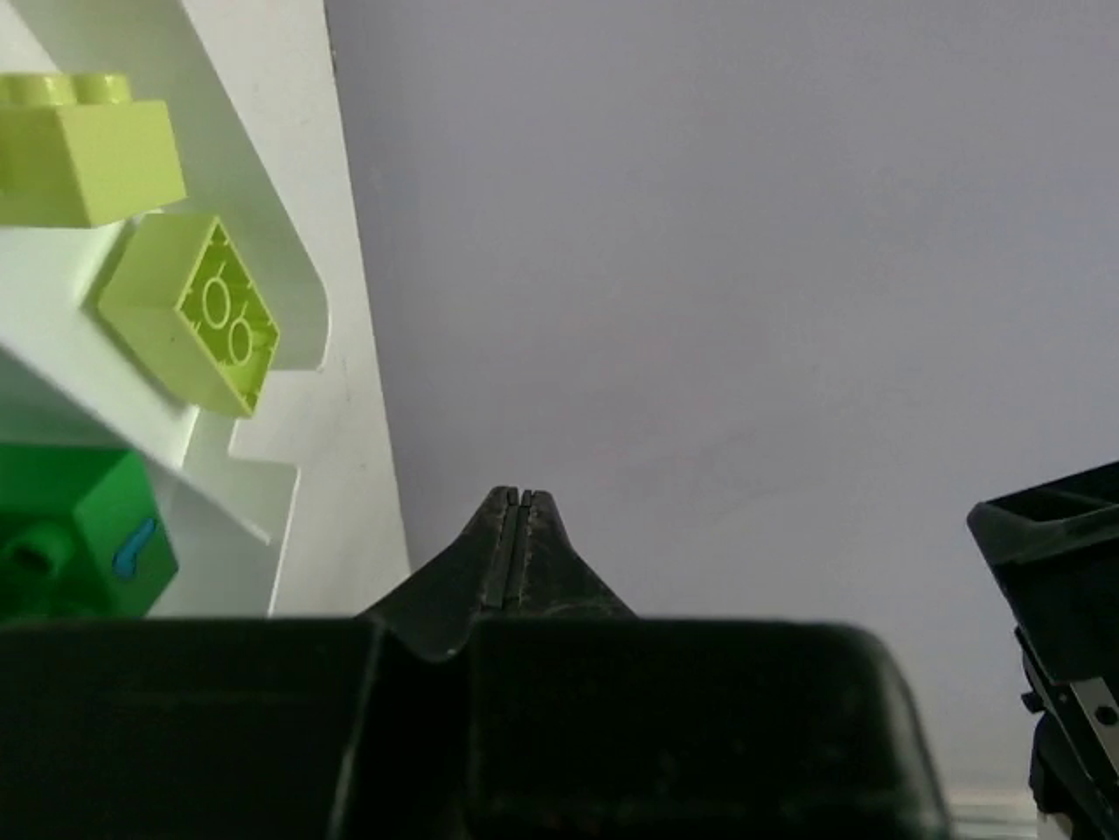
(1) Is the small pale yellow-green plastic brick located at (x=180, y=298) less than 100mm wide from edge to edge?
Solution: yes
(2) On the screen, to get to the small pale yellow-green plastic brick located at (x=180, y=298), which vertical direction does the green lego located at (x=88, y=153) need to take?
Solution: down
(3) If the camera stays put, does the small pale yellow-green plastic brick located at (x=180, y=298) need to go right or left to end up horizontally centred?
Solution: right
